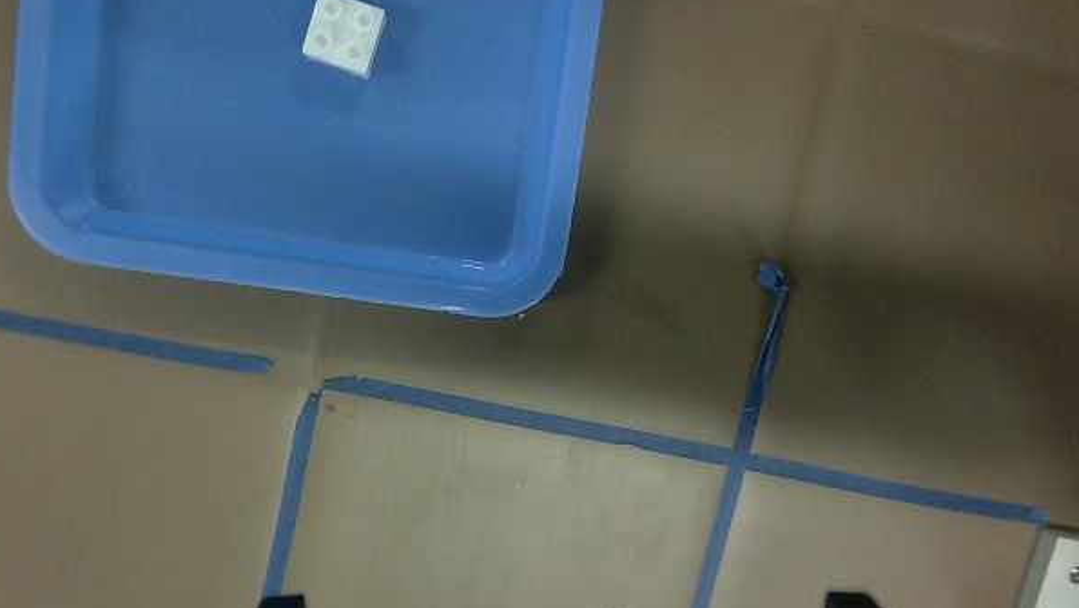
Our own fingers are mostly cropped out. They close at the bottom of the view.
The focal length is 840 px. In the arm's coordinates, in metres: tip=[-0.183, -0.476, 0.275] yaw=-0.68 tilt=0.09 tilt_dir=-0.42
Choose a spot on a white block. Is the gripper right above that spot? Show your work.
White block: pixel (343, 35)
Where the gripper would land: (484, 361)
Error right in the image ≈ -0.066 m
Error up in the image ≈ 0.166 m
Image right, in the arm's axes = (cos(yaw), sin(yaw)) = (cos(-0.68), sin(-0.68)) = (0.778, -0.629)
Image up, in the arm's axes = (-sin(yaw), cos(yaw)) = (0.629, 0.778)
Move = error right × image right + error up × image up = -0.066 × (0.778, -0.629) + 0.166 × (0.629, 0.778) = (0.053, 0.171) m
Target = tip + move = (-0.183, -0.476) + (0.053, 0.171) = (-0.130, -0.305) m
Distance to move = √(0.053² + 0.171²) = 0.179 m
Lined up (within 0.02 m)? 0.179 ≥ 0.02, so no
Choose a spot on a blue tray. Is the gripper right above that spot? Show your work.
Blue tray: pixel (182, 146)
Where the gripper would land: (484, 361)
Error right in the image ≈ -0.151 m
Error up in the image ≈ 0.116 m
Image right, in the arm's axes = (cos(yaw), sin(yaw)) = (cos(-0.68), sin(-0.68)) = (0.778, -0.629)
Image up, in the arm's axes = (-sin(yaw), cos(yaw)) = (0.629, 0.778)
Move = error right × image right + error up × image up = -0.151 × (0.778, -0.629) + 0.116 × (0.629, 0.778) = (-0.045, 0.185) m
Target = tip + move = (-0.183, -0.476) + (-0.045, 0.185) = (-0.228, -0.291) m
Distance to move = √((-0.045)² + 0.185²) = 0.190 m
Lined up (within 0.02 m)? 0.190 ≥ 0.02, so no
